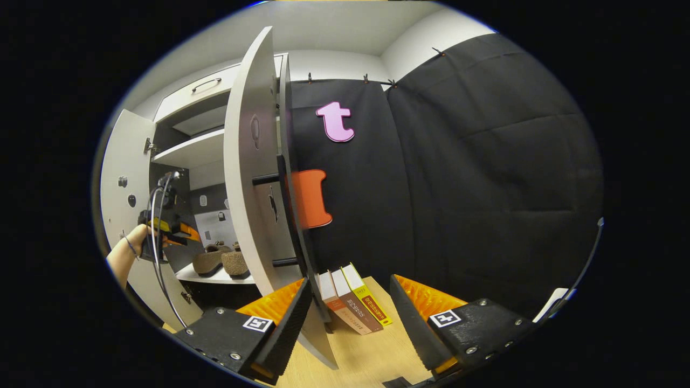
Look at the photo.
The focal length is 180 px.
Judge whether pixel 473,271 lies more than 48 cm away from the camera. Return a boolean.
True

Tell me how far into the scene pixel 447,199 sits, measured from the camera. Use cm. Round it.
80 cm

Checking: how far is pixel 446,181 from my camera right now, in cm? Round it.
80 cm

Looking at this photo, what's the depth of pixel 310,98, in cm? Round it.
88 cm

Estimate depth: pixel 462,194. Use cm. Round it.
71 cm

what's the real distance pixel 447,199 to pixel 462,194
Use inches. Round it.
4 in

